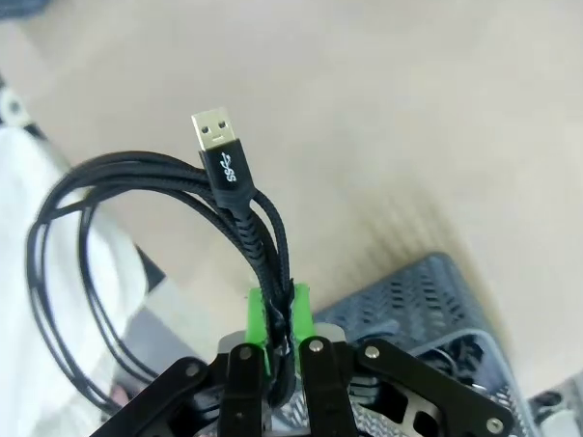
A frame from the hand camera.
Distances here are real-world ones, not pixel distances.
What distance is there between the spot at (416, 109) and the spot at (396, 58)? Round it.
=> 5 cm
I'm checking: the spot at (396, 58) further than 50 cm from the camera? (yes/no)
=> no
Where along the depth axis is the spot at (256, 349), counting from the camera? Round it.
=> 11 cm
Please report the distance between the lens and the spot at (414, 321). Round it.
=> 27 cm
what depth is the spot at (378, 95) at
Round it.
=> 28 cm
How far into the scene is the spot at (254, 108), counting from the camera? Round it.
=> 30 cm
